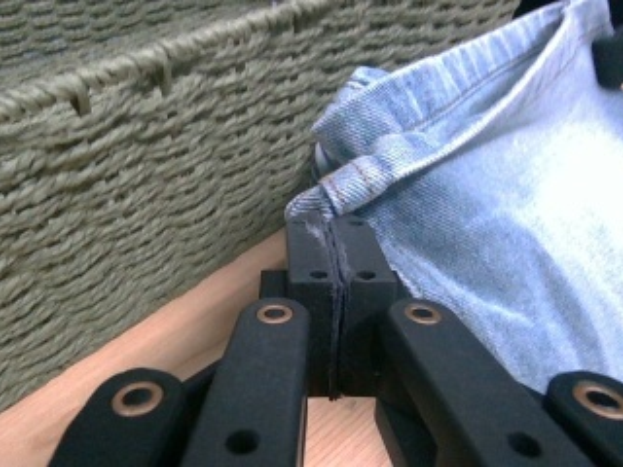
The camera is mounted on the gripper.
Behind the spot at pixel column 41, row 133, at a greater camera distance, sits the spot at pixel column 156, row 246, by 2.4 in.
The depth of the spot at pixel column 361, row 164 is 5.4 in.
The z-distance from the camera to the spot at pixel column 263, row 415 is 2.1 in.
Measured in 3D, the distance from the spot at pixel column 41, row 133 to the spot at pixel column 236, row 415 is 3.8 in.
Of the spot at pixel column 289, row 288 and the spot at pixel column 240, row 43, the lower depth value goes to the spot at pixel column 289, row 288.
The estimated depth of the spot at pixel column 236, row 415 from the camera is 2.1 in.
